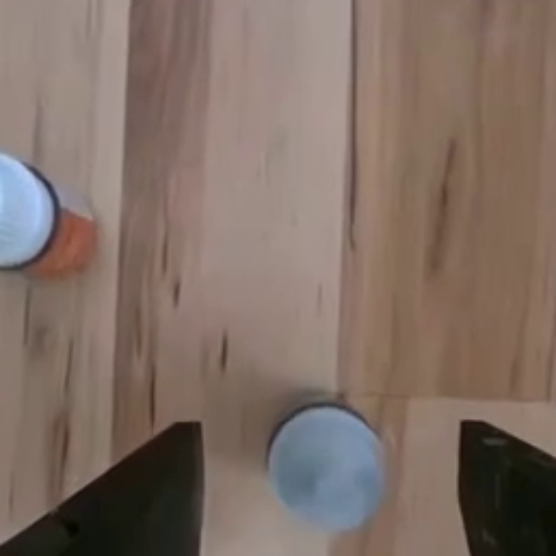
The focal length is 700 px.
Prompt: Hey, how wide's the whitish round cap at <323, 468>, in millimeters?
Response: 17

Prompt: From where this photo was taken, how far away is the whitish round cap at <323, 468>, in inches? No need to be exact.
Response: 4

